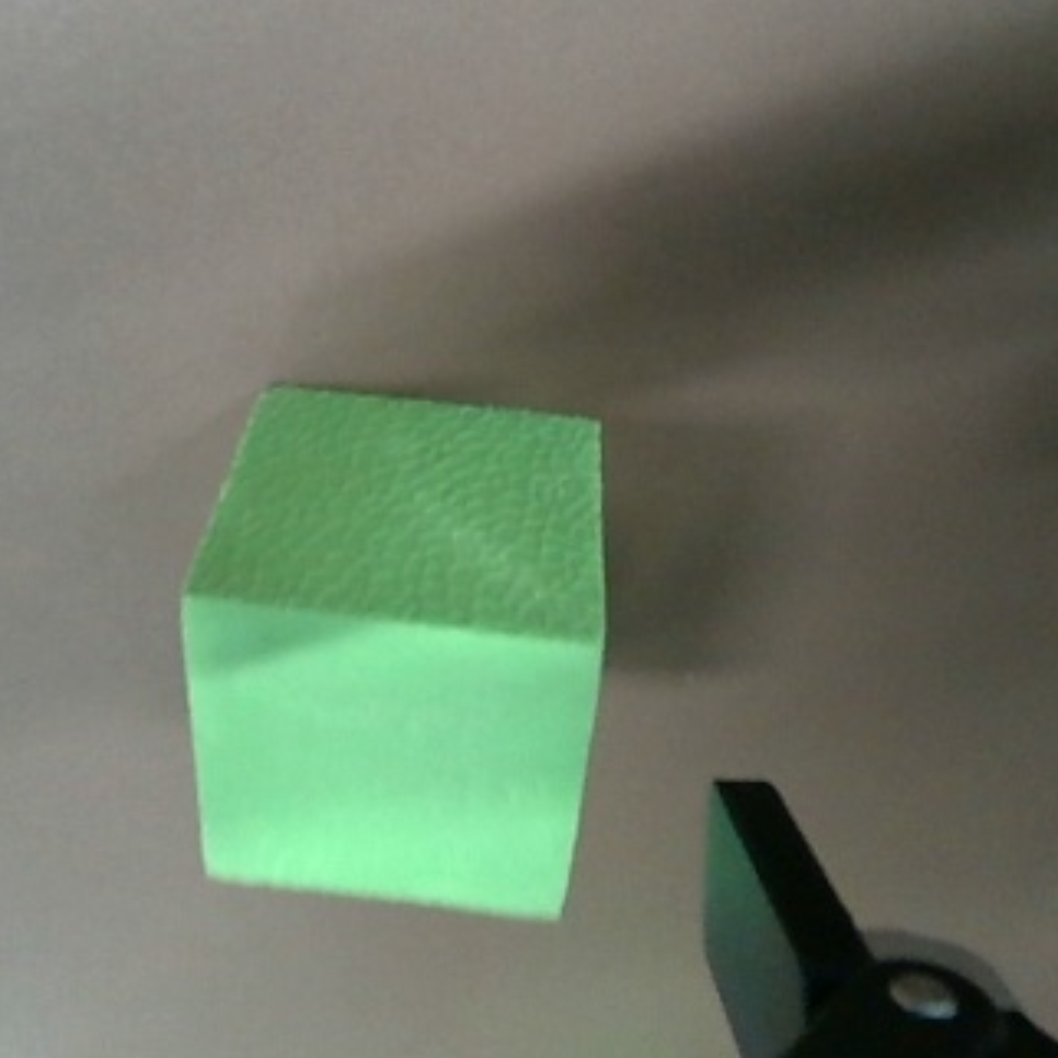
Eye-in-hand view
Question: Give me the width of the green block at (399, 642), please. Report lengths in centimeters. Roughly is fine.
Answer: about 6 centimeters

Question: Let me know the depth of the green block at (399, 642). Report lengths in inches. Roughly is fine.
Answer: about 7 inches

